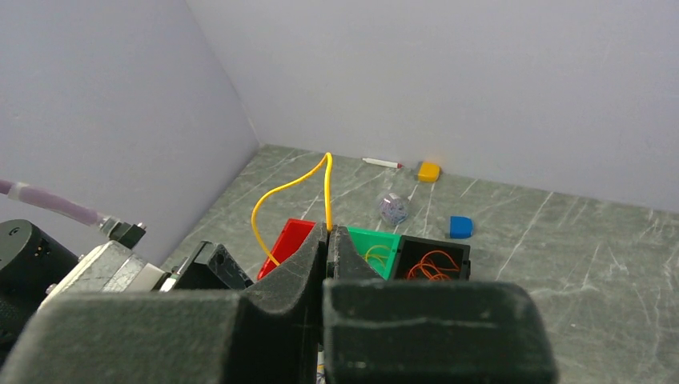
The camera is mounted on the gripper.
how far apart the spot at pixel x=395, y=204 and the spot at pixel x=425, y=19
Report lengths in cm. 34.9 cm
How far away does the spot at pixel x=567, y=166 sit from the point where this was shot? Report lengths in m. 0.653 m
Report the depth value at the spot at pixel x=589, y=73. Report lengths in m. 0.524 m
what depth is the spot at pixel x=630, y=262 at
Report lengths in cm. 57.9 cm
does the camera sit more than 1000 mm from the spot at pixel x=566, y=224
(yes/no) No
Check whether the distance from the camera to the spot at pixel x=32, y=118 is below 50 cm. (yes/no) No
